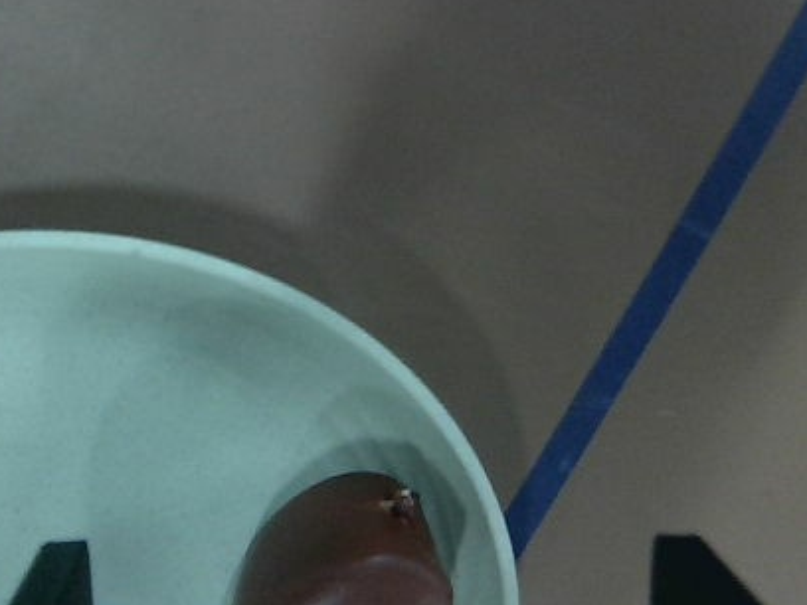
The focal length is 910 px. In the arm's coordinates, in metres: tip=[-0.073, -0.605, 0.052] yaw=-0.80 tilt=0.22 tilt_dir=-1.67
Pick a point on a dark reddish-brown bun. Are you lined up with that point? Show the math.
Dark reddish-brown bun: pixel (343, 604)
Spot straight below the gripper: (320, 435)
Offset right in the image ≈ -0.001 m
Offset up in the image ≈ -0.018 m
Image right, in the arm's axes = (cos(yaw), sin(yaw)) = (cos(-0.80), sin(-0.80)) = (0.697, -0.717)
Image up, in the arm's axes = (-sin(yaw), cos(yaw)) = (0.717, 0.697)
Move = offset right × image right + offset up × image up = -0.001 × (0.697, -0.717) + (-0.018) × (0.717, 0.697) = (-0.014, -0.012) m
New position = tip + move = (-0.073, -0.605) + (-0.014, -0.012) = (-0.087, -0.617) m
Distance to move = √((-0.014)² + (-0.012)²) = 0.018 m
Lined up (within 0.02 m)? 0.018 < 0.02, so yes
